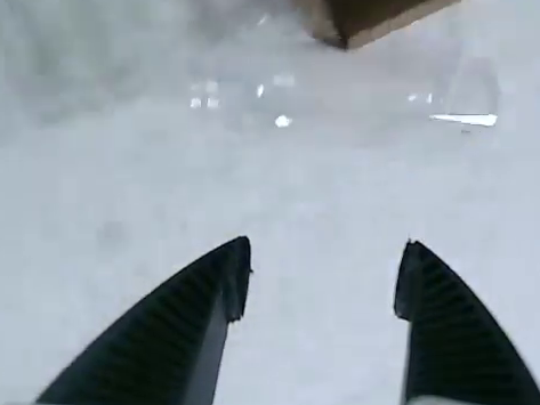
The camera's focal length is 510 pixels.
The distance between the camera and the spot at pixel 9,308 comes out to 9.6 in.
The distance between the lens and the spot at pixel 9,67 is 8.2 in.
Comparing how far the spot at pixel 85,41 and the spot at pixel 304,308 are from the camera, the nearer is the spot at pixel 85,41.
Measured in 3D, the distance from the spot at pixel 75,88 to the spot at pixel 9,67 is 1.0 in.
